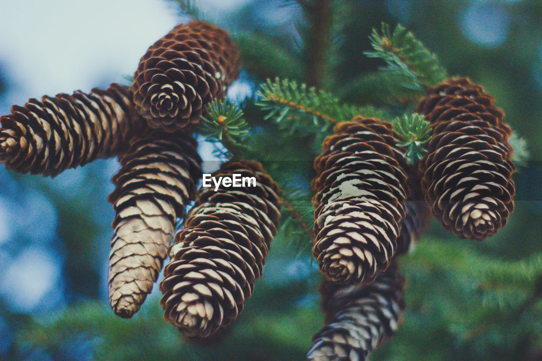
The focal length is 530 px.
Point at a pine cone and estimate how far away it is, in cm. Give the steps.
Location: (148, 212)
Edges: (120, 316), (169, 133)
Apparent size = √((169 - 120)² + (316 - 133)²) = 189 px
Real size ≈ 10.5 cm
Distance = focal length · real size / apparent size = 530 · 10.5 / 189 = 29.4 cm
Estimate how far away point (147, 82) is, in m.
0.291
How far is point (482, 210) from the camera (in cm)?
26.5
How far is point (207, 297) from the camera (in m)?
0.257
